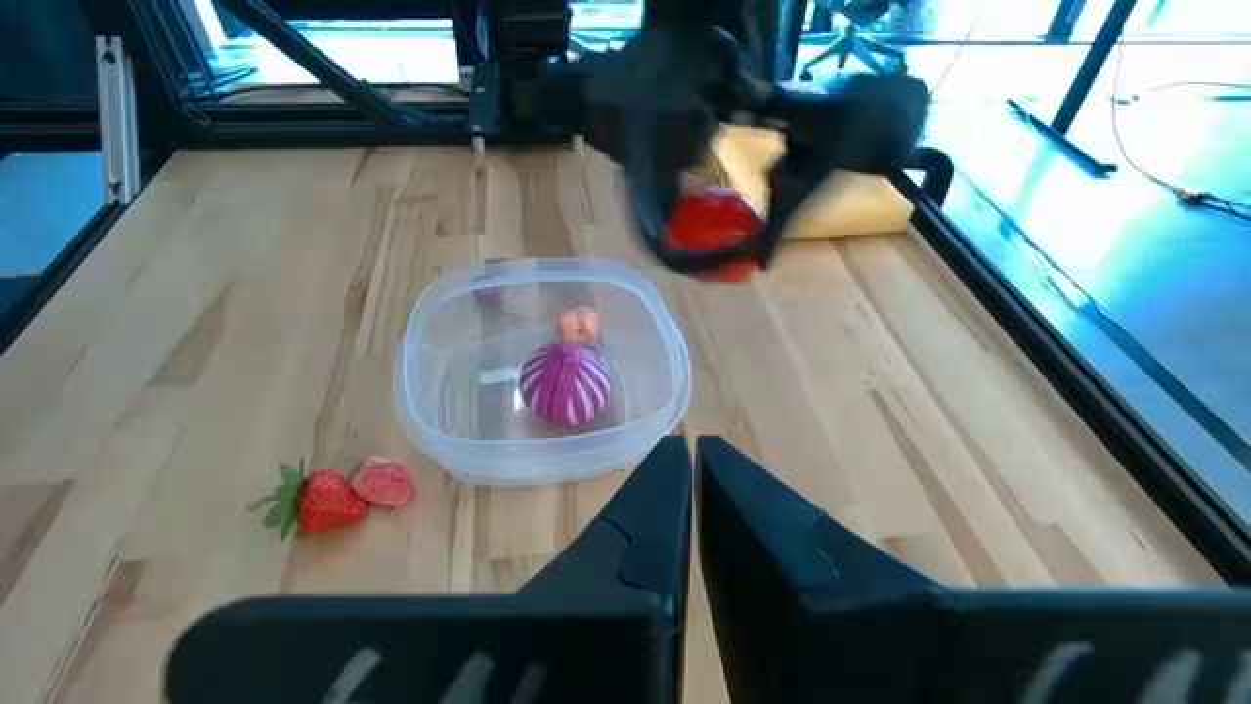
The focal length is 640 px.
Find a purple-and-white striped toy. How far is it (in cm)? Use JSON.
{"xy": [567, 388], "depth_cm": 38.9}
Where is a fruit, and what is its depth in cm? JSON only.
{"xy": [384, 487], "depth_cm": 35.2}
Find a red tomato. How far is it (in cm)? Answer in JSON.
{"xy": [714, 221], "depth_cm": 29.7}
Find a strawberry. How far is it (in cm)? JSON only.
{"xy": [315, 499], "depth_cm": 33.2}
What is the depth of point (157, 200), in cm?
57.9
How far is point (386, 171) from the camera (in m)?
0.643
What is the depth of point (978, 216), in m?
2.568
